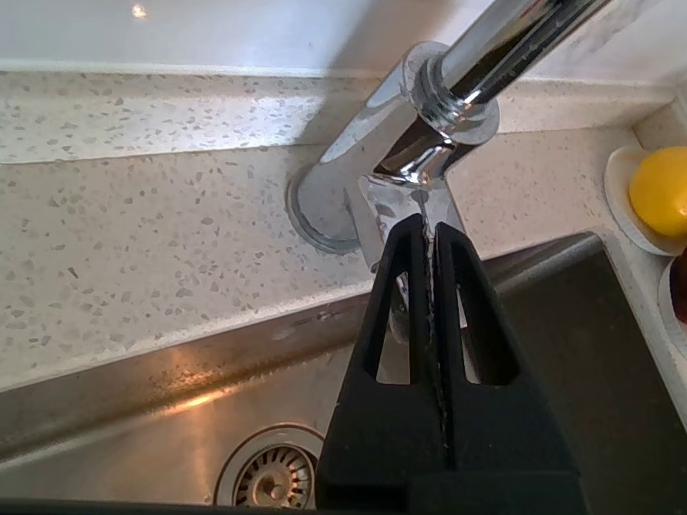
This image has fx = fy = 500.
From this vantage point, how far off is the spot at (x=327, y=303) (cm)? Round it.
27 cm
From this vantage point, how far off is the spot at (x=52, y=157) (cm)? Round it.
22 cm
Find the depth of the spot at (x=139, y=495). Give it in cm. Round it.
39 cm
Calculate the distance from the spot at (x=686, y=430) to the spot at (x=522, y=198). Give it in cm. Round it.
25 cm
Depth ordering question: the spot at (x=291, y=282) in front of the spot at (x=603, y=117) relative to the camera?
yes
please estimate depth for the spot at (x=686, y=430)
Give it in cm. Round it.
40 cm
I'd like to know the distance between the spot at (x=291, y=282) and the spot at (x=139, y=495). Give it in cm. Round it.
25 cm
